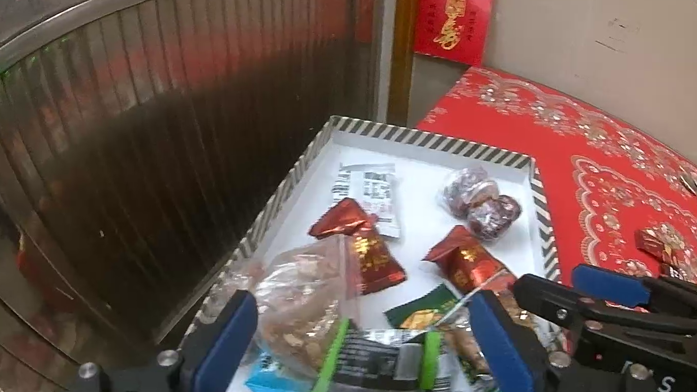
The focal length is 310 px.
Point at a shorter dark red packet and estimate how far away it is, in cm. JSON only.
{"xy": [345, 218], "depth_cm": 22.6}
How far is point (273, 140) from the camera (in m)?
0.48
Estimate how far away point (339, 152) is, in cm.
32.9
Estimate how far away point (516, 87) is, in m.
0.56
